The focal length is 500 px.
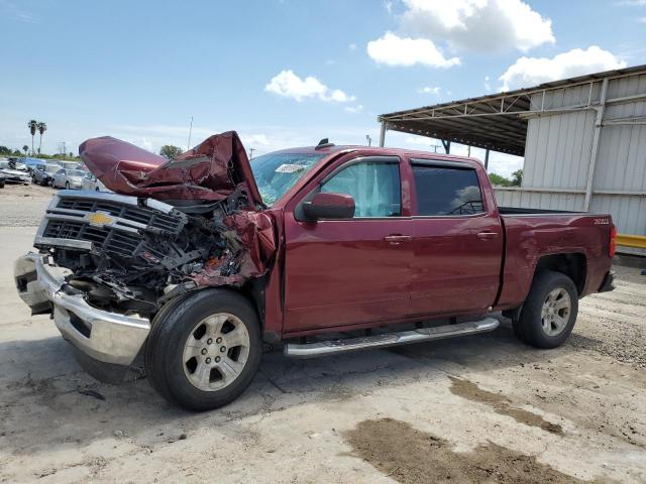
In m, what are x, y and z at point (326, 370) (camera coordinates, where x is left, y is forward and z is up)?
(-0.03, 4.52, -1.15)

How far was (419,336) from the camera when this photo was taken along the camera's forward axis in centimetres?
444

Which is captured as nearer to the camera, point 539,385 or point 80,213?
point 80,213

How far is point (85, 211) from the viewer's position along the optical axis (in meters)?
3.80

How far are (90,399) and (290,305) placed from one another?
1590 mm

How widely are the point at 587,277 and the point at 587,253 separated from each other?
294mm

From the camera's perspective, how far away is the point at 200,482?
2.71 metres

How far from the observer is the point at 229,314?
3543 mm

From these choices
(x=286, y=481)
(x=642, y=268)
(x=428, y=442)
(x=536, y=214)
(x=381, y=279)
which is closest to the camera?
(x=286, y=481)

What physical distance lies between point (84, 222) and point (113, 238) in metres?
0.27

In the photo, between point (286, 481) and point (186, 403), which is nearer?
point (286, 481)

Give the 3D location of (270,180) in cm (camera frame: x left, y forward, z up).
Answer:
(45, 430, 52)

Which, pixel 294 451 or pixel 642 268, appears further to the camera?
pixel 642 268

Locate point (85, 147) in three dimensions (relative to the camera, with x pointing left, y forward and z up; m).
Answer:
(1.97, 4.17, 0.78)

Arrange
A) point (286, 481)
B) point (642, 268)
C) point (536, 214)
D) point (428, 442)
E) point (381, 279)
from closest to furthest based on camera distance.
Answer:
1. point (286, 481)
2. point (428, 442)
3. point (381, 279)
4. point (536, 214)
5. point (642, 268)

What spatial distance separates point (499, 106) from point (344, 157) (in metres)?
14.8

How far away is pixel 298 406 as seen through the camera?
3.72 m

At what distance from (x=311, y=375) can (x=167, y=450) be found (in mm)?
1582

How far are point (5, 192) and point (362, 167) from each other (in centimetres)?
2551

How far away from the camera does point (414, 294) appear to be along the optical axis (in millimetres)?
4398

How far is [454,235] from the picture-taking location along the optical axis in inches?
180

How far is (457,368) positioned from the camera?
477cm

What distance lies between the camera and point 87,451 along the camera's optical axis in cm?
298
